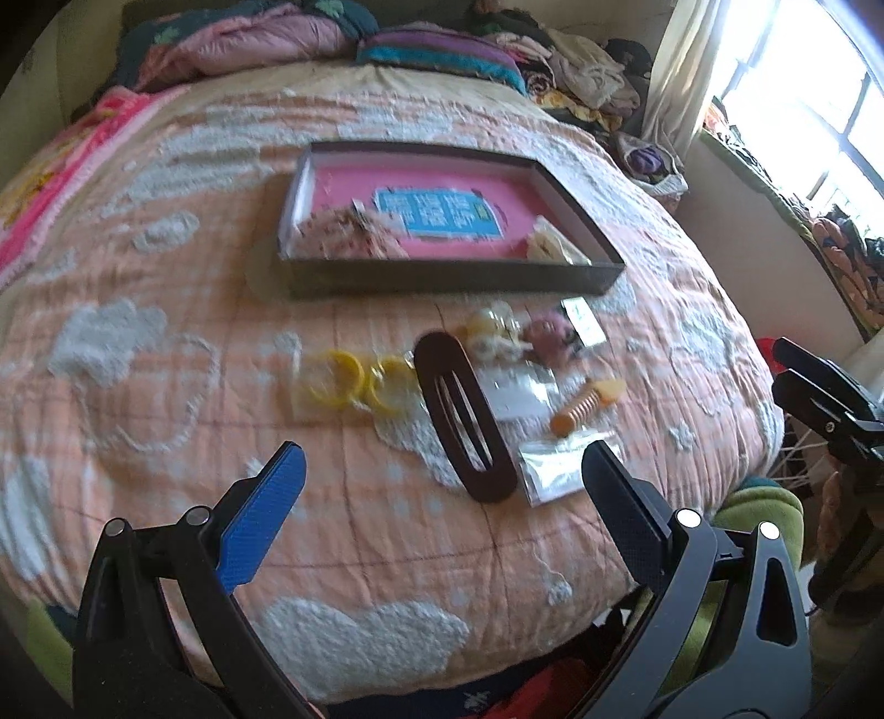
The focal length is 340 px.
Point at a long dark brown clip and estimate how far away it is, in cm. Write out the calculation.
Location: (458, 408)
Opposite edges: (425, 334), (499, 501)
Size in pixels = √((499 − 425)² + (501 − 334)²) = 183 px
Actual size ≈ 10.9 cm
Depth = focal length × actual size ÷ size in pixels = 340 × 10.9 ÷ 183 = 20.3 cm
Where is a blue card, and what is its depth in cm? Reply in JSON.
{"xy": [431, 213], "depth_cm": 32.0}
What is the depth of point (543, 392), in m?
0.223
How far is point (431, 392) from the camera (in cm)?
19.6
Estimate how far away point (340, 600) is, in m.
0.142
